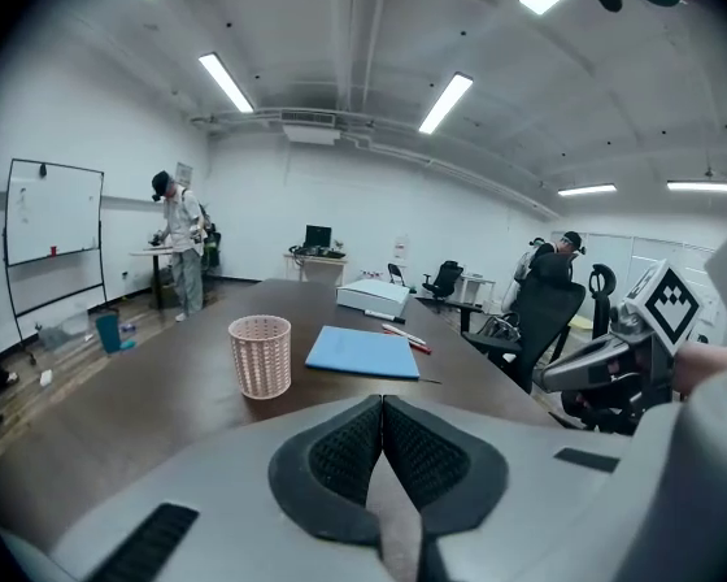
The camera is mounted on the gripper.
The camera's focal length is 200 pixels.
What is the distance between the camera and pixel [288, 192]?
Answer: Estimated at 349.4 centimetres.
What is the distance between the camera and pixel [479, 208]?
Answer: Estimated at 369.6 centimetres.
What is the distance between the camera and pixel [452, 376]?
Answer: Estimated at 36.0 centimetres.
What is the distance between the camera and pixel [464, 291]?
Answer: Estimated at 377.6 centimetres.
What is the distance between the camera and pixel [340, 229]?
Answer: Estimated at 367.2 centimetres.
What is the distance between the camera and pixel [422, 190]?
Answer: Estimated at 359.6 centimetres.
